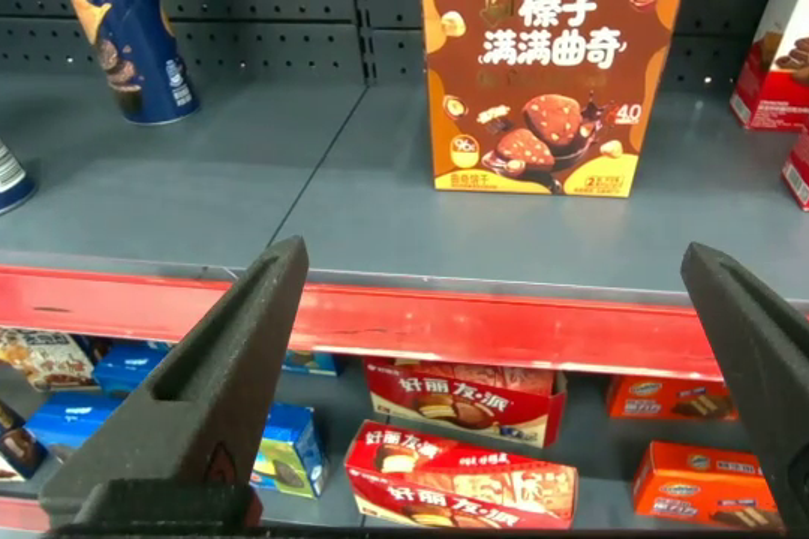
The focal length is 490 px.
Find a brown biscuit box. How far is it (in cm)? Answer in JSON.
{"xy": [544, 66], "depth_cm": 27.4}
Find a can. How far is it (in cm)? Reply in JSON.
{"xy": [128, 29], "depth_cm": 37.5}
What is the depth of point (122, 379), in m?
0.56
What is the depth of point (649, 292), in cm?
27.2
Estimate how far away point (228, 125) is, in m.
0.42
